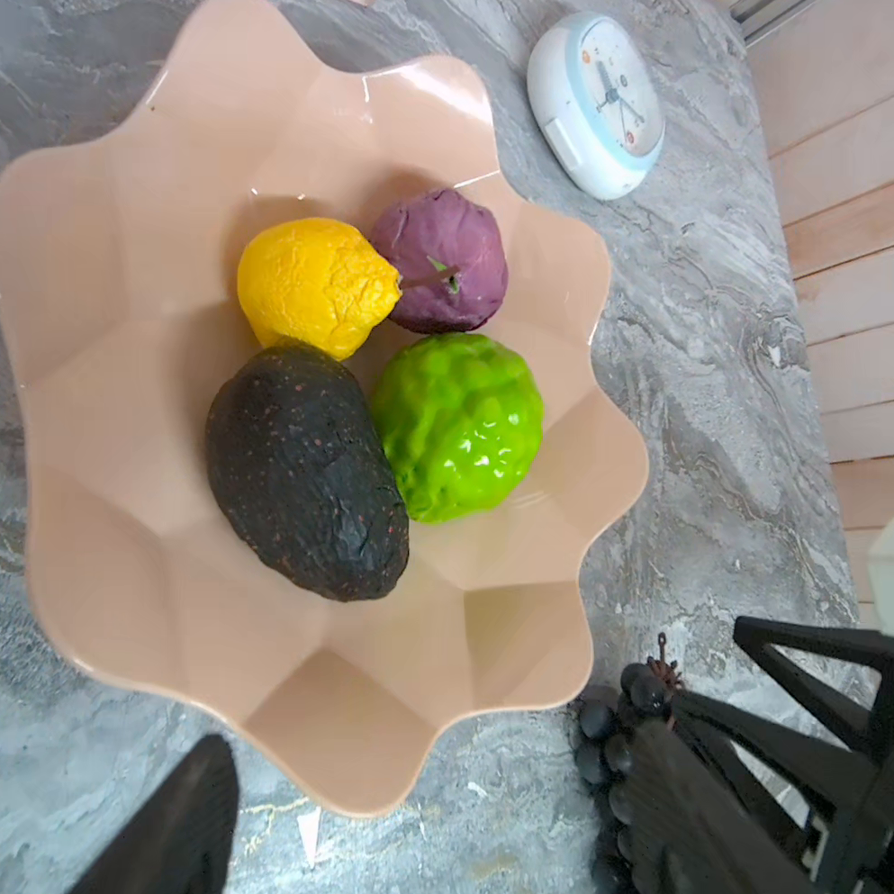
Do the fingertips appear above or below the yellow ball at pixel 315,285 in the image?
below
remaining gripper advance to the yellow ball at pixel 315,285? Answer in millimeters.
143 millimeters
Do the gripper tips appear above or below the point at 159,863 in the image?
above
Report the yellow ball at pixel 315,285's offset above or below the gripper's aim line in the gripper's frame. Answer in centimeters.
3 centimeters up
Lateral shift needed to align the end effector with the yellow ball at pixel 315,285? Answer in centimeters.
4 centimeters left
